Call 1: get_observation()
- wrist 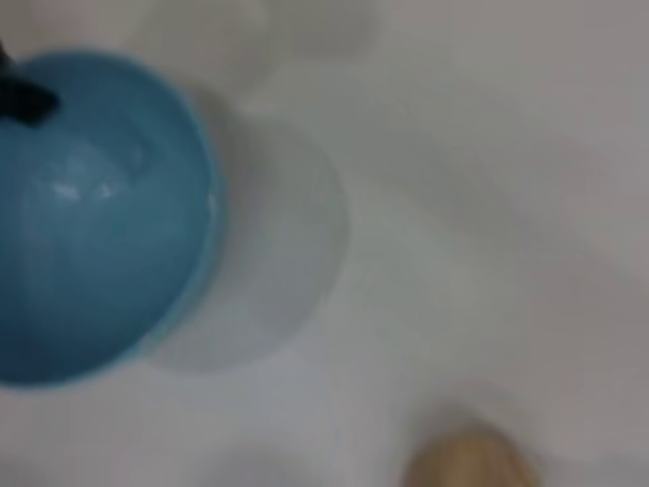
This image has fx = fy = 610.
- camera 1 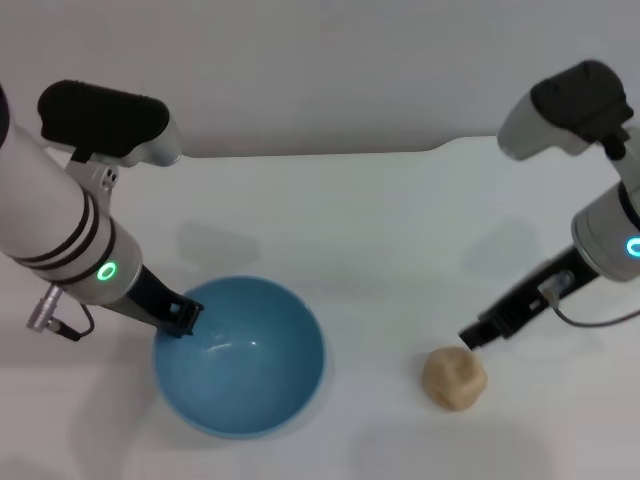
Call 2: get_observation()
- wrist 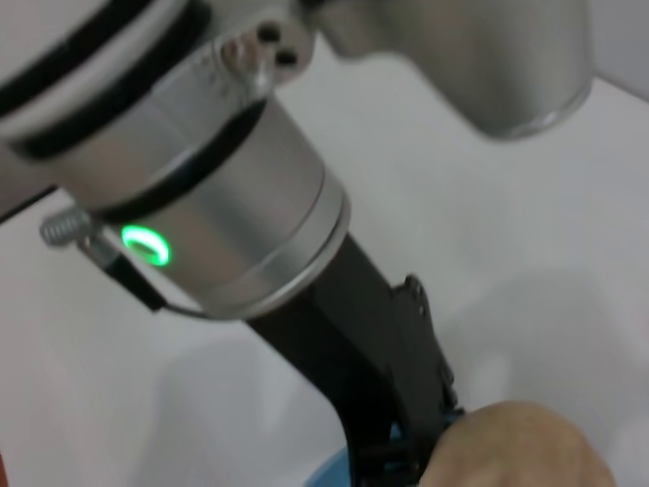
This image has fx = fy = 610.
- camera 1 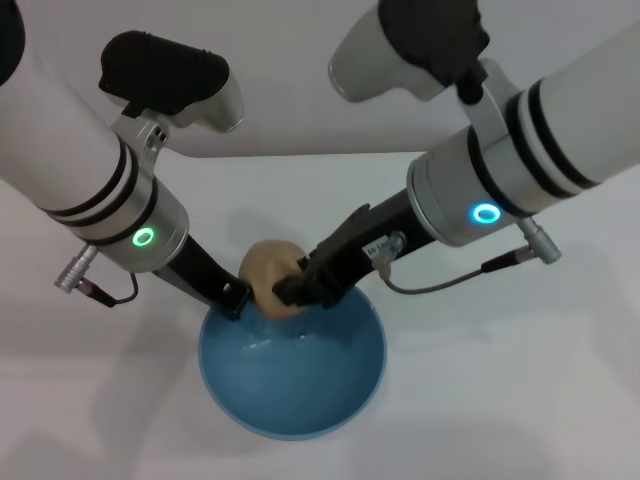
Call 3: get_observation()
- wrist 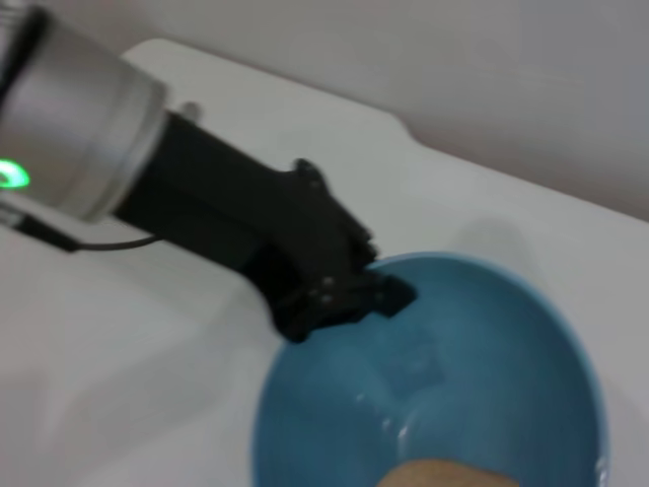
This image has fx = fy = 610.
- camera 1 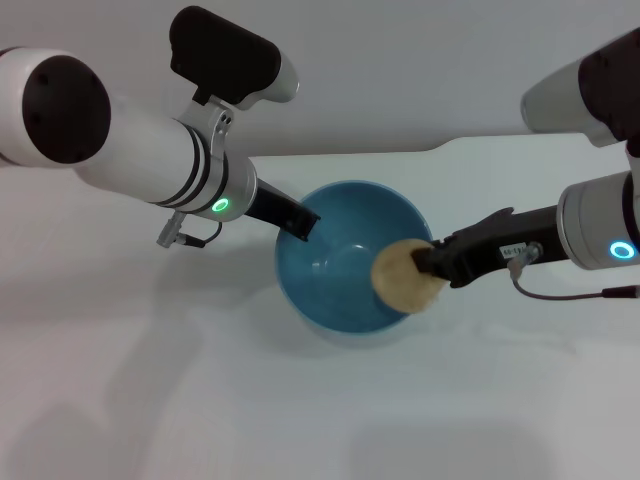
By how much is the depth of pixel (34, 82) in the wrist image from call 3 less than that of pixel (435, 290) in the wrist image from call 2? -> 25.1cm
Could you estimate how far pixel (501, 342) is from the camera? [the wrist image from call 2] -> 42.6cm
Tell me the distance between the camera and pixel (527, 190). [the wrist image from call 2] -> 50.1cm
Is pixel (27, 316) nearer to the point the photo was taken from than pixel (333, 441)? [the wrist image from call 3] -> nope
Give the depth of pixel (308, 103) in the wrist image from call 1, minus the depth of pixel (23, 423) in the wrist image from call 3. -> -6.1cm
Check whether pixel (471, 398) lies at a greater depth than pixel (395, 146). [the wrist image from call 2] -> nope
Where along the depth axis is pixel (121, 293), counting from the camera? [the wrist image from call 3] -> 49.8cm
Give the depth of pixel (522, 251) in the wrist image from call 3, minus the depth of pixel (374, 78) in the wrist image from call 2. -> -20.0cm
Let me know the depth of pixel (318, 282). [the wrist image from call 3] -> 27.7cm
